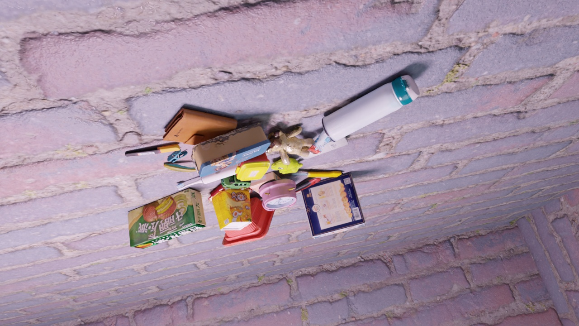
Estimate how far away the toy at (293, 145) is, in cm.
104.8
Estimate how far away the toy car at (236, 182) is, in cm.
119.8
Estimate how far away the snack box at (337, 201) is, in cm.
139.8
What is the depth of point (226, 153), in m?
0.914
